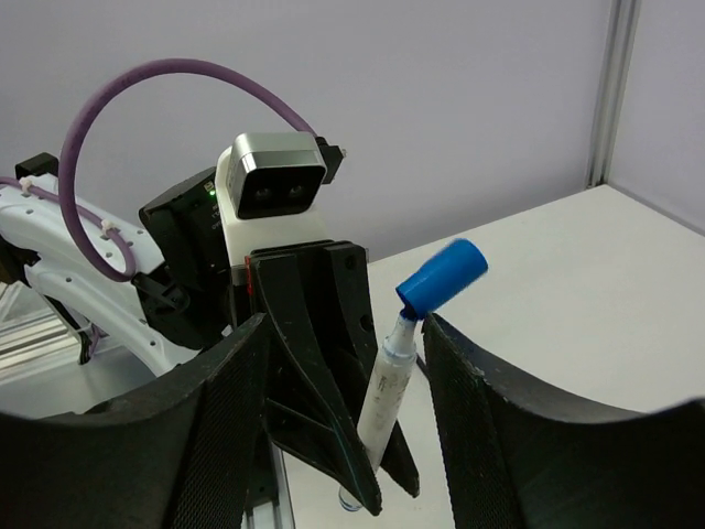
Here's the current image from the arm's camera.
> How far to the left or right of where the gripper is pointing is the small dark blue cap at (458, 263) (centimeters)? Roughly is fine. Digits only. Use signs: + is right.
+4
